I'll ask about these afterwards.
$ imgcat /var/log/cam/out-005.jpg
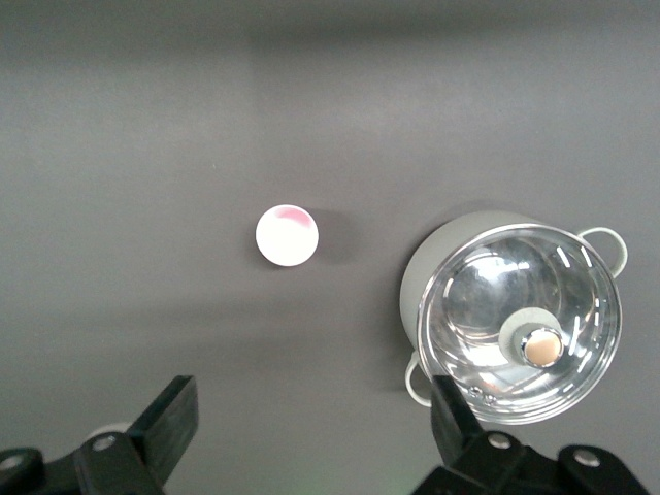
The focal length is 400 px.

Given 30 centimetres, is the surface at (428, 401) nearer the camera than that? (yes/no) no
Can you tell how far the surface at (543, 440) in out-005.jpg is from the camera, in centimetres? 64.1
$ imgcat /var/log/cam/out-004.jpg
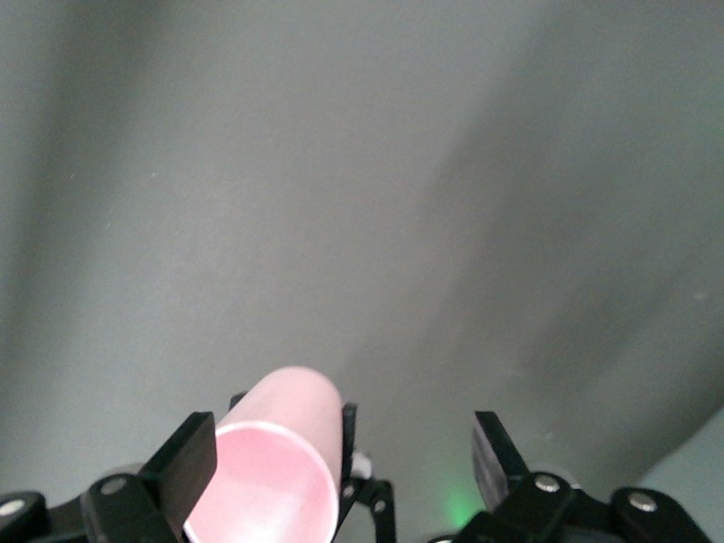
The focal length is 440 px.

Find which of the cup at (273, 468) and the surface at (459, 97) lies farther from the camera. surface at (459, 97)
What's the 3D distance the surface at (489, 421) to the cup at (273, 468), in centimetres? 15.9
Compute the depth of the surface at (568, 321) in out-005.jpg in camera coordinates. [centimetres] 53.3
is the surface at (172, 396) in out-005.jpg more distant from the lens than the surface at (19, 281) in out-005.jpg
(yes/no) no
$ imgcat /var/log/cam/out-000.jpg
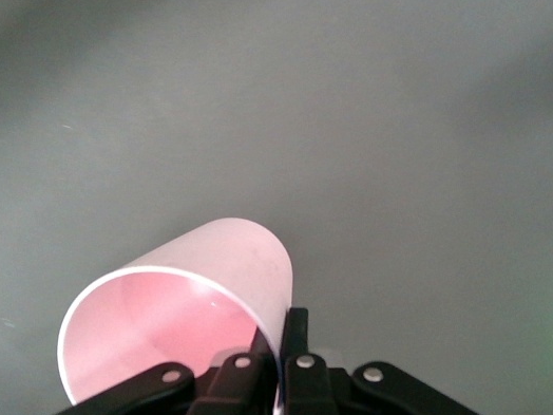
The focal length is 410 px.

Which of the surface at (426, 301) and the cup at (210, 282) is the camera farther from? surface at (426, 301)
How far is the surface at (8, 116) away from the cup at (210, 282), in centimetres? 60.0
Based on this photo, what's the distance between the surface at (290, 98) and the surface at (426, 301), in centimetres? 36.6
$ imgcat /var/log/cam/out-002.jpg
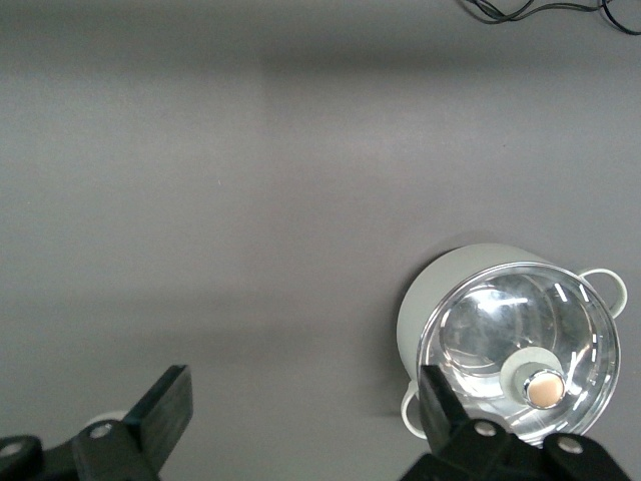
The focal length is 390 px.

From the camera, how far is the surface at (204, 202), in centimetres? 55.4
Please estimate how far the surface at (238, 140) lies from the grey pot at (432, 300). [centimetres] 33.6
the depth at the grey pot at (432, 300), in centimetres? 47.0
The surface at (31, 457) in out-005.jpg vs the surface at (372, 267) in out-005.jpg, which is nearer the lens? surface at (31, 457) in out-005.jpg
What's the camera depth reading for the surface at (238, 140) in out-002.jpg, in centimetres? 54.2
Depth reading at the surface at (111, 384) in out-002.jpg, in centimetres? 59.1
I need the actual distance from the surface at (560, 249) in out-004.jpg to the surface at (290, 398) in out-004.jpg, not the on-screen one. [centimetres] 49.4
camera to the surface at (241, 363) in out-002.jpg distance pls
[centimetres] 59.0
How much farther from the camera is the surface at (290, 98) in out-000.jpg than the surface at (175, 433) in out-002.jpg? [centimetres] 38.7
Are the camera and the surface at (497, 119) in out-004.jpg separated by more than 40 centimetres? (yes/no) yes
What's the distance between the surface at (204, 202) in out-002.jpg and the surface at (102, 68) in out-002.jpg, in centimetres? 22.7
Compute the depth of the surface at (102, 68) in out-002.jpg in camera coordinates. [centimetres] 52.6
